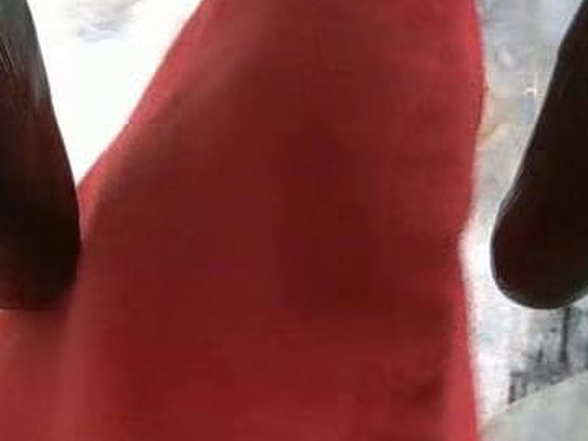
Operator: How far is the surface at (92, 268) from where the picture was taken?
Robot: 8.1 centimetres, roughly.
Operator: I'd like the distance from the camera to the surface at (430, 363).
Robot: Maybe 7.5 centimetres.
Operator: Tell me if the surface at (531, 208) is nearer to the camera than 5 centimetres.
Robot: No.
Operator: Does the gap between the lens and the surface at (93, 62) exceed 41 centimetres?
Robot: Yes.
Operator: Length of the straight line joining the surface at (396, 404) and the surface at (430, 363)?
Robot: Around 0.8 centimetres.
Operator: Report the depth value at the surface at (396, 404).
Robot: Its depth is about 7.9 centimetres.
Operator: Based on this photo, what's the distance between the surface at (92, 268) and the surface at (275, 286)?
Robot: Roughly 2.4 centimetres in a straight line.
